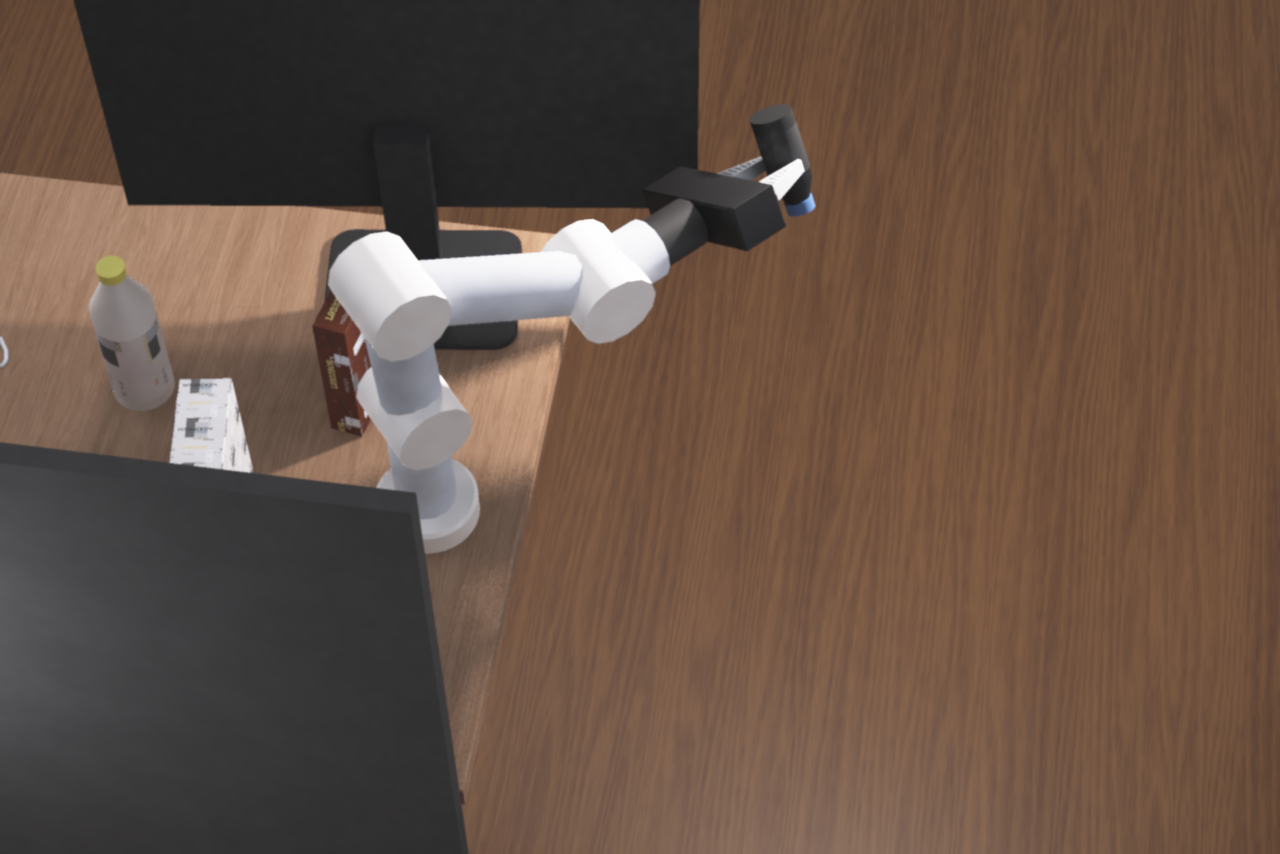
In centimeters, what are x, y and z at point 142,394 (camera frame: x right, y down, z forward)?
(-54.2, -3.5, 273.9)

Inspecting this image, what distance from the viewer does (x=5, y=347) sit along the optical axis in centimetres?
281.1

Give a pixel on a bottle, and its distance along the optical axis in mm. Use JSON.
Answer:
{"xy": [783, 153], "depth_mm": 2559}

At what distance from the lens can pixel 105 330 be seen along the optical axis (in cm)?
265.1

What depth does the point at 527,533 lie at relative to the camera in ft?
12.270

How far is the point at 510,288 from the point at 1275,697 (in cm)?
163.4

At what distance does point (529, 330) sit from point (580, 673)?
0.903 metres

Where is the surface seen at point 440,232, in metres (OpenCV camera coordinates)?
(-0.230, -0.224, 2.895)

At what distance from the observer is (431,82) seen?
8.449 feet

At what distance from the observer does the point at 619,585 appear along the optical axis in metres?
3.685

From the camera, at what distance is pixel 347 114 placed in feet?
8.583

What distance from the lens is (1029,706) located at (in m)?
3.559

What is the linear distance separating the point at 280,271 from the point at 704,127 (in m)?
1.471

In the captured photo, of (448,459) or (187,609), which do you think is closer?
(187,609)

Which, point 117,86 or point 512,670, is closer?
point 117,86

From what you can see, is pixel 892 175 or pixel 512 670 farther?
pixel 892 175

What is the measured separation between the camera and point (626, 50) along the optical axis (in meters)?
2.533

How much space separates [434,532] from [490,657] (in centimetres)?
14.8
